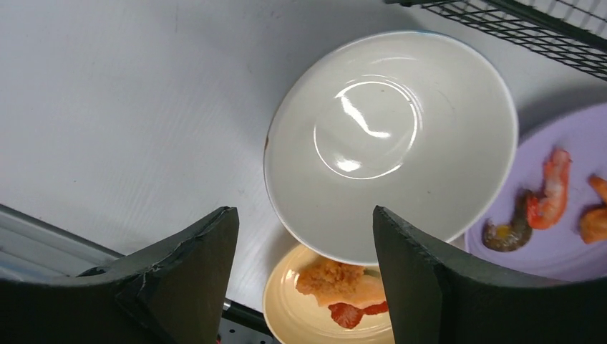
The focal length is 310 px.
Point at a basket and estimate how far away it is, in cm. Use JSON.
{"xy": [555, 26], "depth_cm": 22.6}
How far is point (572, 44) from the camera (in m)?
0.233
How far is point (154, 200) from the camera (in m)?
0.277
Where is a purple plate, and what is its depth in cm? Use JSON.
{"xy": [555, 256], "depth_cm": 32.2}
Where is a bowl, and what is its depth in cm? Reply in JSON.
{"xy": [393, 134], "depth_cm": 26.0}
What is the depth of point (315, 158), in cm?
26.6
